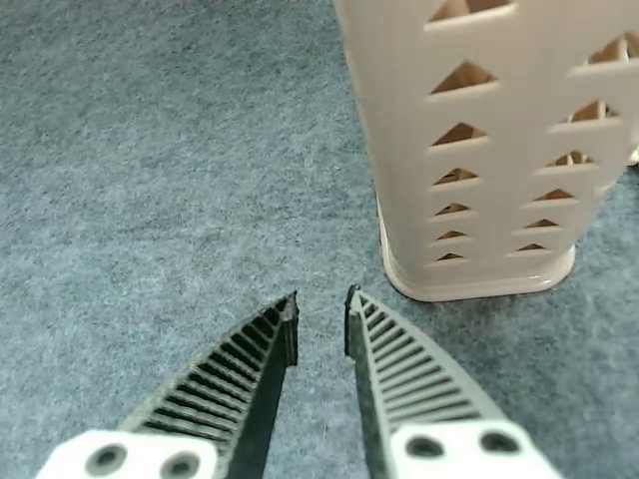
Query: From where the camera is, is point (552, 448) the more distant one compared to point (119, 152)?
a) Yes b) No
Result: b)
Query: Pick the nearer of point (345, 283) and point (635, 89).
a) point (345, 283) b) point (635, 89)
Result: b)
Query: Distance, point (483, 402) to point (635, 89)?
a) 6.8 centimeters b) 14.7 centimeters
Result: a)
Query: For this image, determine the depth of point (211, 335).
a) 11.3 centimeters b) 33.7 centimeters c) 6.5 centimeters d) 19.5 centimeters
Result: d)
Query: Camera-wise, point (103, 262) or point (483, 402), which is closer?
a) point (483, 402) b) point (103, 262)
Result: a)
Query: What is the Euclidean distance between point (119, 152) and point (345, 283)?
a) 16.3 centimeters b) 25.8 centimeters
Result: a)
